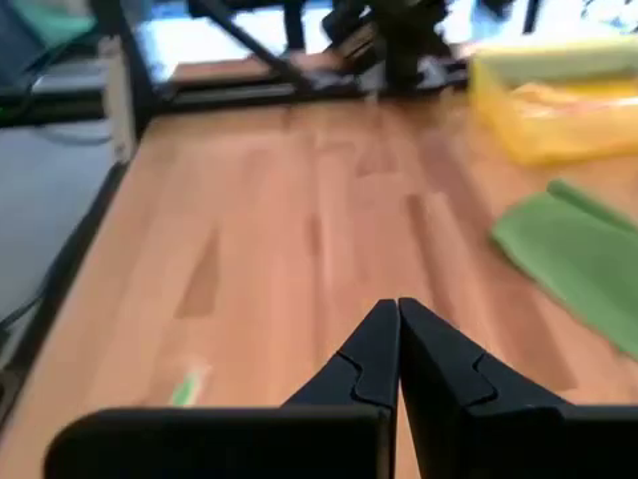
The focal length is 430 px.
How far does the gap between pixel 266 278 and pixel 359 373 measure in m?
0.33

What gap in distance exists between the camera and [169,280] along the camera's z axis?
399mm

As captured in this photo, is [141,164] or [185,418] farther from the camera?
[141,164]

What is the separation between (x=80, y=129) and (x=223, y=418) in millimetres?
700

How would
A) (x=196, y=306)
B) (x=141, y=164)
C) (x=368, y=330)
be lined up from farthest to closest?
(x=141, y=164)
(x=196, y=306)
(x=368, y=330)

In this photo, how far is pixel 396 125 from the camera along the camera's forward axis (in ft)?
1.80

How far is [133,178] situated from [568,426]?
543 mm

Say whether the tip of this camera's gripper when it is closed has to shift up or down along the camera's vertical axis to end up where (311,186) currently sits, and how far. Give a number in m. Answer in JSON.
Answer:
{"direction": "up", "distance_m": 0.076}

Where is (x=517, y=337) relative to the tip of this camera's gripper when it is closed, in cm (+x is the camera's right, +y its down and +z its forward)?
(13.2, 5.7, 21.0)

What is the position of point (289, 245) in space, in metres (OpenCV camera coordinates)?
(-0.027, 0.006, 0.414)

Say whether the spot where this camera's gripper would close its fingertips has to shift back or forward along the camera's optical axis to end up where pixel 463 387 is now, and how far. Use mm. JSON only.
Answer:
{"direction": "back", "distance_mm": 47}

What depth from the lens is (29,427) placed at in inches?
12.34

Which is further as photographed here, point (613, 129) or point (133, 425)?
point (613, 129)

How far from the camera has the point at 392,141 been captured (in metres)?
0.52

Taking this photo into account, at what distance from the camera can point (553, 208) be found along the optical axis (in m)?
0.40

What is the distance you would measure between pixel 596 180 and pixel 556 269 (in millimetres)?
153

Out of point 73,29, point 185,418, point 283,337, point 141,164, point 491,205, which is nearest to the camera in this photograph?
point 185,418

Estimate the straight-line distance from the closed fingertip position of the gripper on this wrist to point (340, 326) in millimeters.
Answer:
242

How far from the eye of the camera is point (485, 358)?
69 mm

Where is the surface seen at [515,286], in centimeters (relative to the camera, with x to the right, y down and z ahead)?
(16.7, 4.0, 35.2)

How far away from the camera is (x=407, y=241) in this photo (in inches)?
15.84

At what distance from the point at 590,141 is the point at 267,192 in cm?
36.5

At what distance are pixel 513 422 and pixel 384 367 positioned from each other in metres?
0.03

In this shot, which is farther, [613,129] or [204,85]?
[204,85]

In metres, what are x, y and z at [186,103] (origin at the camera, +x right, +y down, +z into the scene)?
(-0.180, -0.187, 0.611)

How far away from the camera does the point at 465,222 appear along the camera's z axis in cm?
41.1

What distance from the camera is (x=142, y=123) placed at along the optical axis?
60.5cm
